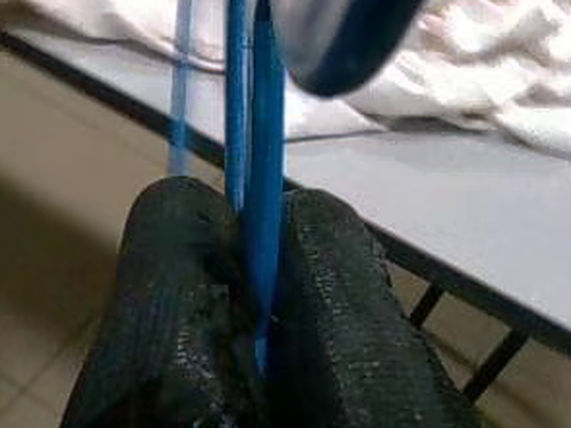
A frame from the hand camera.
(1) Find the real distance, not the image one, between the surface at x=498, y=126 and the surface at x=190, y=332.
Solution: ~43.7 cm
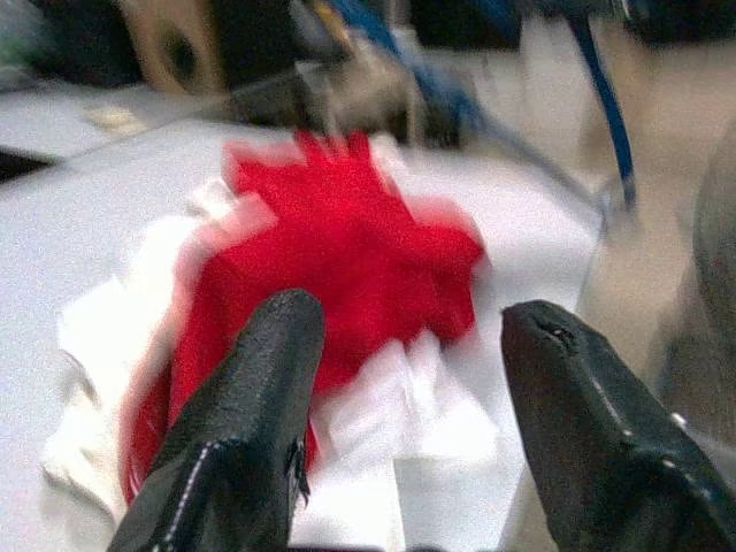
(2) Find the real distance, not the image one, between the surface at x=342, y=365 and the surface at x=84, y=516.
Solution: ~16.2 cm
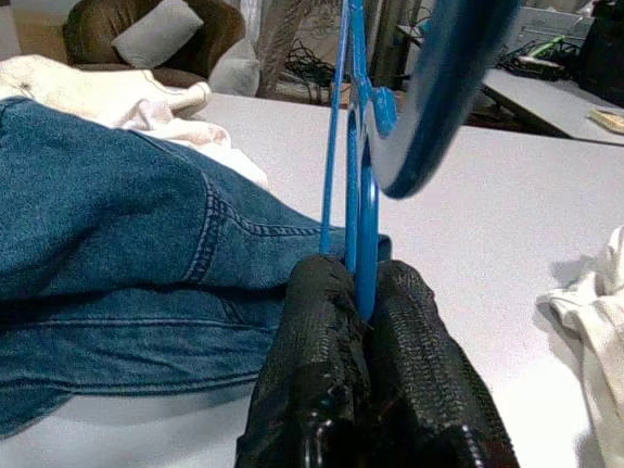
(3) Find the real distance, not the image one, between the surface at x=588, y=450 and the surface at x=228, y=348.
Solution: ~19.4 cm
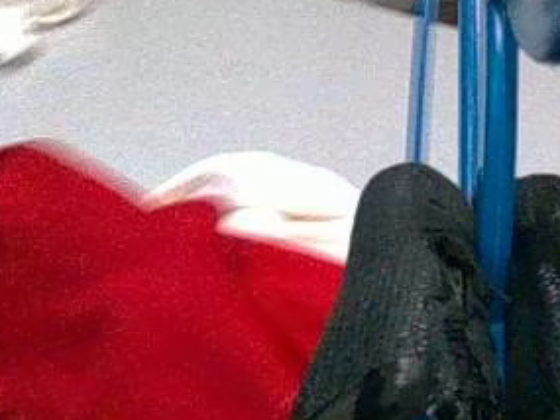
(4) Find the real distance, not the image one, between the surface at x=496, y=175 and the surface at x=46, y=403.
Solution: ~20.5 cm
